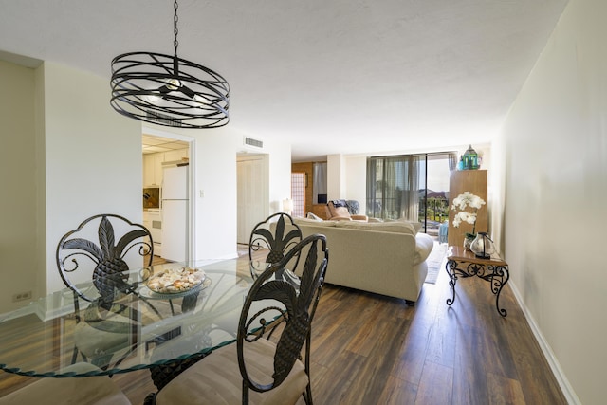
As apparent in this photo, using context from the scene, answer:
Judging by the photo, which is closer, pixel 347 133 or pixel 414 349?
pixel 414 349

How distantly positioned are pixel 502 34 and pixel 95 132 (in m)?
3.87

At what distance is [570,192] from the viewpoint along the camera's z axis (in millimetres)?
1532

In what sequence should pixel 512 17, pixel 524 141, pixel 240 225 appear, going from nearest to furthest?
pixel 512 17
pixel 524 141
pixel 240 225

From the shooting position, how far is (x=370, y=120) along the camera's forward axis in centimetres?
425

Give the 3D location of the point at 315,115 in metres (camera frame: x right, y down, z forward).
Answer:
(0.19, -1.38, 3.99)

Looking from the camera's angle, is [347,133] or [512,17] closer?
[512,17]

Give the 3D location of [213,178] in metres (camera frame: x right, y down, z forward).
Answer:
(-1.54, -0.41, 4.36)

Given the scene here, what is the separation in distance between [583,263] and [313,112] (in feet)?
10.8

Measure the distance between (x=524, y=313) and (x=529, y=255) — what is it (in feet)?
1.90

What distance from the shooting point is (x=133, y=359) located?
93cm

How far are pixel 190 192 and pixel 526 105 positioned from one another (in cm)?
450

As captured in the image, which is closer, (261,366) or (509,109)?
(261,366)

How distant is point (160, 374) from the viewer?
49.3 inches

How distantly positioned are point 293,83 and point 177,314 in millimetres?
2531

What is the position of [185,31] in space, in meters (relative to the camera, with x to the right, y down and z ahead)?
(-0.90, -1.30, 1.92)

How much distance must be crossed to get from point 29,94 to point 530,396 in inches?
187

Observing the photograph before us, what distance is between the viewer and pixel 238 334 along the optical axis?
77 cm

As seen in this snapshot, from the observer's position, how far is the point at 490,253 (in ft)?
8.49

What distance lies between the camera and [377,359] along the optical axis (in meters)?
1.80

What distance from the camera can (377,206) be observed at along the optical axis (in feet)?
24.9

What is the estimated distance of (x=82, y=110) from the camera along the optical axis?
2.61 meters

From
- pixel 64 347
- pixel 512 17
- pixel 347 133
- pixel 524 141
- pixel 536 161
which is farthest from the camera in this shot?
pixel 347 133
